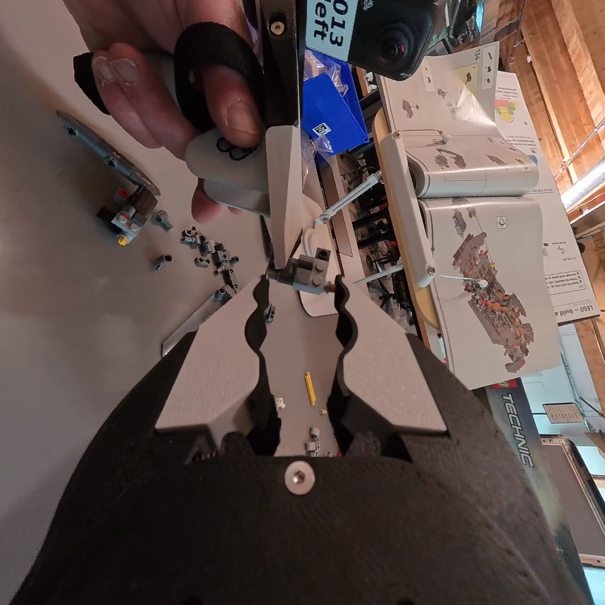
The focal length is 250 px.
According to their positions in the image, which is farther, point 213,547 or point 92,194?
point 92,194

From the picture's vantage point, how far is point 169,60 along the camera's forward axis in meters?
0.134

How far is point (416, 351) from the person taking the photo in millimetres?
84

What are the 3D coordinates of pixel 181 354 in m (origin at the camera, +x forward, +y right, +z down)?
(0.082, -0.039, 0.017)

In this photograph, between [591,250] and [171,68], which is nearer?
[171,68]

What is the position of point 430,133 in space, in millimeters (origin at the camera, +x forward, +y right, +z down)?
(366, 184, -243)

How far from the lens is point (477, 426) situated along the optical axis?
0.063 meters

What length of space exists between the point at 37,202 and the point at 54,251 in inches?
1.19

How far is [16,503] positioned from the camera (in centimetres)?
11.8

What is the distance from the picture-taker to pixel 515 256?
35.2 cm

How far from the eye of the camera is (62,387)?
14.0cm

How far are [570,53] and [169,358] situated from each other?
7279 millimetres

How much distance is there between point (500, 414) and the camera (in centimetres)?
46.9

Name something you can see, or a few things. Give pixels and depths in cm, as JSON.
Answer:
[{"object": "open instruction booklet", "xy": [491, 262], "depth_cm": 34.3}, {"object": "assembly", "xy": [304, 271], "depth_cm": 13.3}, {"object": "tan pin", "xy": [330, 288], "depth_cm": 13.8}]

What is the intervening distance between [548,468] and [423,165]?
53.1 centimetres

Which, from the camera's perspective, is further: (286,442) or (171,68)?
(286,442)

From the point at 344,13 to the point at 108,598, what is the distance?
24.6cm

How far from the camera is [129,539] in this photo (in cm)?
4.2
